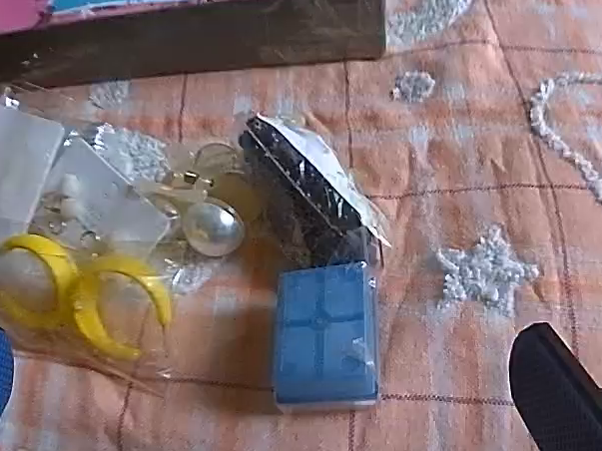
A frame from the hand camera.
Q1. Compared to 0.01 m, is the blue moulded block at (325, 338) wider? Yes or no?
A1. yes

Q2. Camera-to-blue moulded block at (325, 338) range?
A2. 0.175 m

